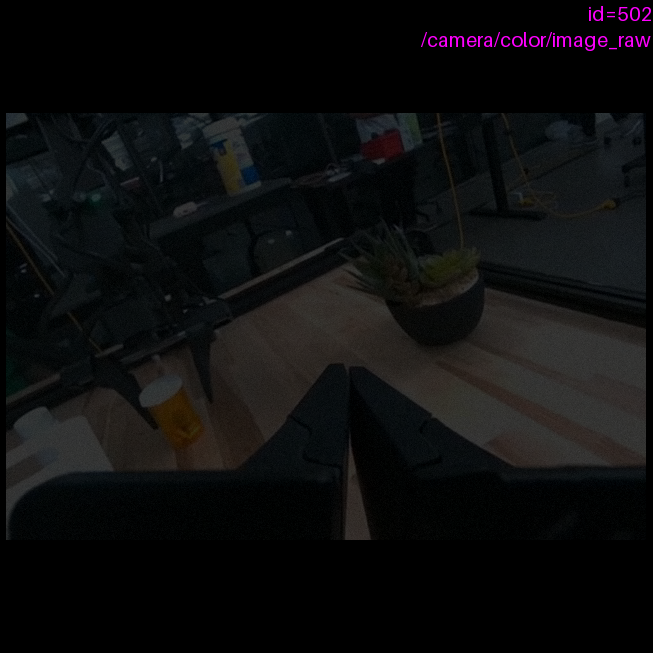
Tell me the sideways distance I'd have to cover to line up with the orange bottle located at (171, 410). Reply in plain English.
To line the gripper up with the orange bottle located at (171, 410), it needs to move 15.5 cm to the left.

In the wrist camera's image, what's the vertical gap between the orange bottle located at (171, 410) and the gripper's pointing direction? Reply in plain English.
In the gripper frame, the vertical correction needed to align with the orange bottle located at (171, 410) is 18.9 cm down.

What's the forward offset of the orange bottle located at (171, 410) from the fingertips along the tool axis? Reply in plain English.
Only counting the approach direction, the orange bottle located at (171, 410) is forward of the fingertip plane by 26.4 cm.

